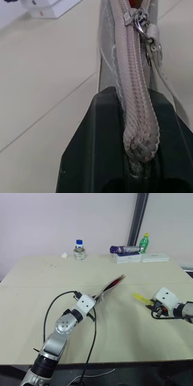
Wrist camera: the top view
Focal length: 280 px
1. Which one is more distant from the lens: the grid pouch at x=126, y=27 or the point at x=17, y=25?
The point at x=17, y=25
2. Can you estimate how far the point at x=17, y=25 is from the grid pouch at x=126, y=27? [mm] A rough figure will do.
526 mm
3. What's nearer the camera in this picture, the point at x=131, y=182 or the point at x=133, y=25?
The point at x=131, y=182
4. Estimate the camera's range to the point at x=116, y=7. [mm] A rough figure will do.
92 mm
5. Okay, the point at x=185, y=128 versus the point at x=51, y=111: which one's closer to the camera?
The point at x=185, y=128
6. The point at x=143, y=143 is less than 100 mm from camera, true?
Yep
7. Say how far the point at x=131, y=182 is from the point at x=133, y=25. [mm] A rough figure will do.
46 mm
